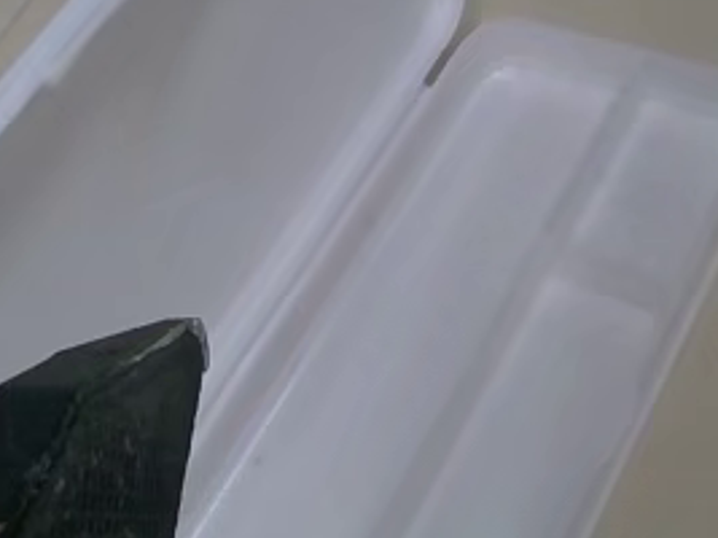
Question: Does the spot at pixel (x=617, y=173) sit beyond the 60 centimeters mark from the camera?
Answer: no

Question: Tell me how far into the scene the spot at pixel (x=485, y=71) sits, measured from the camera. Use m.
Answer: roughly 0.286 meters

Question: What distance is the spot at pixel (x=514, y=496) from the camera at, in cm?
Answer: roughly 22.5 centimeters

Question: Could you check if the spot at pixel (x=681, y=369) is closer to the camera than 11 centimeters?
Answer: no

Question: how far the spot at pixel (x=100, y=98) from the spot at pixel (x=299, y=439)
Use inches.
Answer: roughly 3.6 inches

